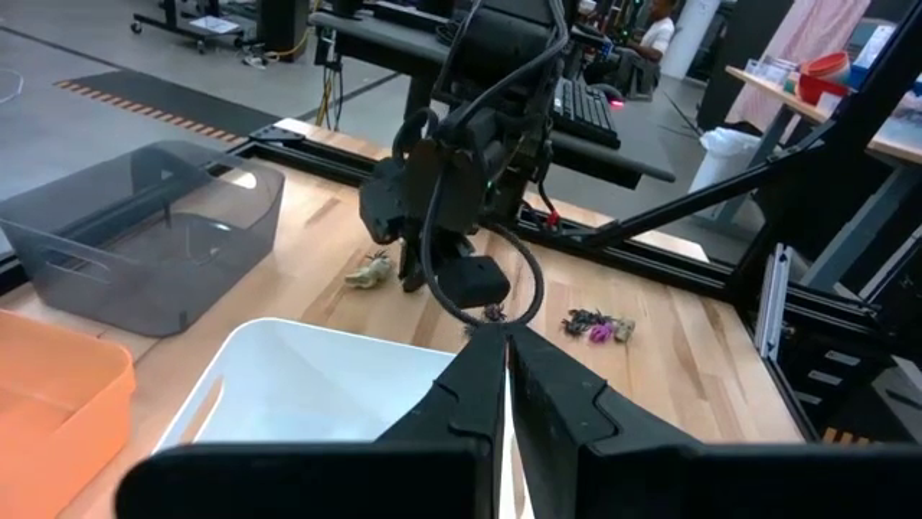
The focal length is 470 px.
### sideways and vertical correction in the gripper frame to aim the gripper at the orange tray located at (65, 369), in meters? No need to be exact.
To line the gripper up with the orange tray located at (65, 369) in its own frame, it should move 0.27 meters left and 0.11 meters down.

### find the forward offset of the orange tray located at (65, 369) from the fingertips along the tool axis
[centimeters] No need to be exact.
The orange tray located at (65, 369) is 16 centimeters ahead.

